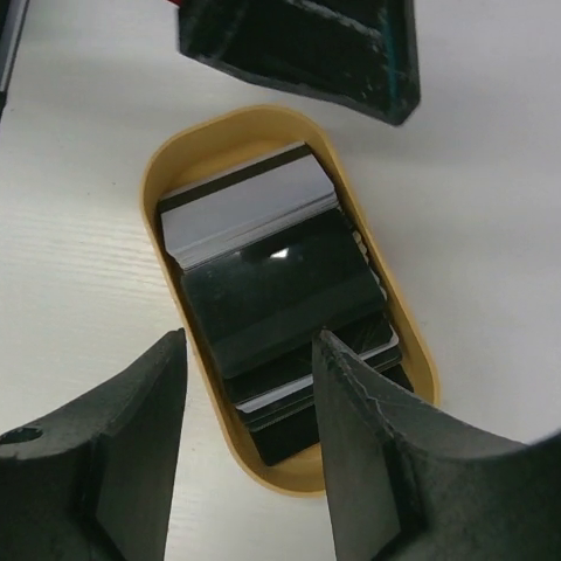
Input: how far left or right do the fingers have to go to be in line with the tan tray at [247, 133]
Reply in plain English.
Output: Probably 0.2 centimeters to the left.
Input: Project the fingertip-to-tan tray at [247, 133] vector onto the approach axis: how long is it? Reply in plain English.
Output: 15.3 centimeters or so.
